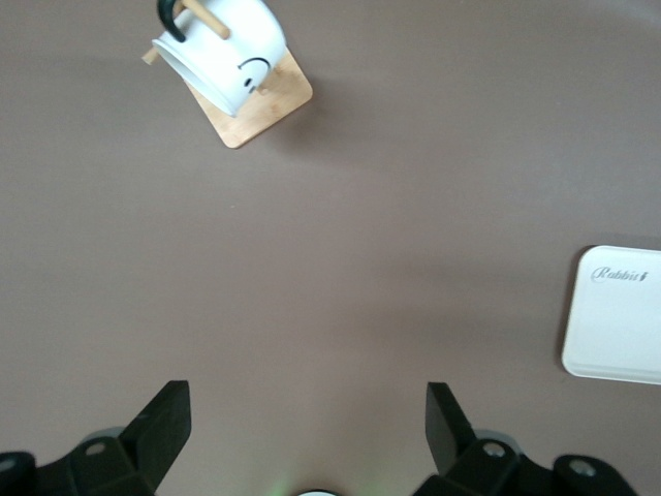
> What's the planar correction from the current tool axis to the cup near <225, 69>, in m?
0.085 m to the left / 0.206 m up
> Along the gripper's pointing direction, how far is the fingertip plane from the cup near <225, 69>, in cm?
20.6 cm
